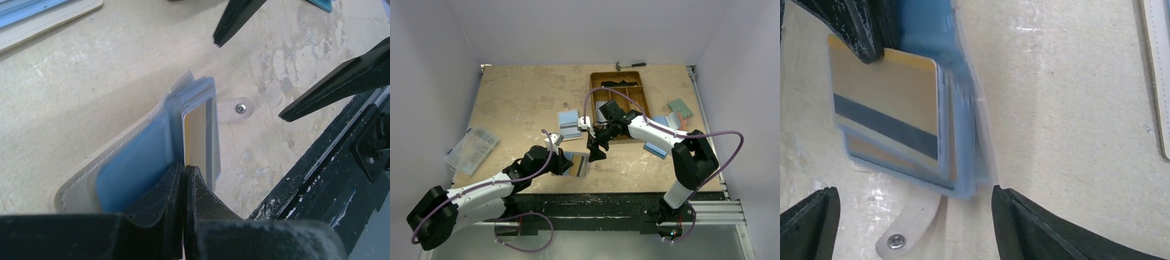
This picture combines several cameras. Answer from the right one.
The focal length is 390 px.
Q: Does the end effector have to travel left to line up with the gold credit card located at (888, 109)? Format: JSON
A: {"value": true}
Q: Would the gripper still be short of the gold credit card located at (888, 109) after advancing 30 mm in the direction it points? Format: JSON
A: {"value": true}
